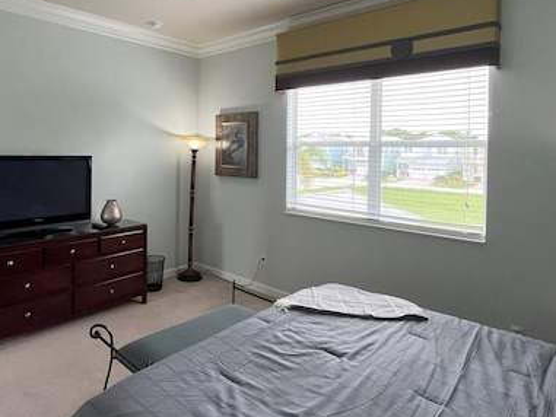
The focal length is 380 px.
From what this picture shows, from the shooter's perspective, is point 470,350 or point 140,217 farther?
point 140,217

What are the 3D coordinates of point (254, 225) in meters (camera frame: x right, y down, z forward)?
(-0.28, 0.15, 4.18)

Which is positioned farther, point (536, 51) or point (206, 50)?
point (206, 50)

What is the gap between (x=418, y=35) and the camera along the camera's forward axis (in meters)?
2.88

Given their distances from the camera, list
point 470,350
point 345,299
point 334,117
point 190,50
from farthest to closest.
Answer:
1. point 190,50
2. point 334,117
3. point 345,299
4. point 470,350

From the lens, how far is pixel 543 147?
2.68 metres

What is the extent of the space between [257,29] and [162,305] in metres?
2.92

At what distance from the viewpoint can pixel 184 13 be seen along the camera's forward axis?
3.25 m

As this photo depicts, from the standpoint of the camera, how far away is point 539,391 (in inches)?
65.5

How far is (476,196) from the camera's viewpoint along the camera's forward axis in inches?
117

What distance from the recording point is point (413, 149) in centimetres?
318

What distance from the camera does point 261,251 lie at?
13.6 ft

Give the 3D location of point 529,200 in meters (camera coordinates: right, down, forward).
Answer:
(1.58, -0.09, 2.77)

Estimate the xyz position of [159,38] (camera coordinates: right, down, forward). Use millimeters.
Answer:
(-1318, -1888, 3886)

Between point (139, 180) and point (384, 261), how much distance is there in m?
2.56

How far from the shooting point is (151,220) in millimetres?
4233

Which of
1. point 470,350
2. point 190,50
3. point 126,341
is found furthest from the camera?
point 190,50

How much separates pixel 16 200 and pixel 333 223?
2702mm

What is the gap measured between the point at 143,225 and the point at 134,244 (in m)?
0.19

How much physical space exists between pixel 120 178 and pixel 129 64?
3.99ft

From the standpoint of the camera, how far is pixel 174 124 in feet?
14.2

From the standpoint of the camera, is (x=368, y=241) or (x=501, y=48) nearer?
(x=501, y=48)

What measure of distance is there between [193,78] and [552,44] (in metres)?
3.35
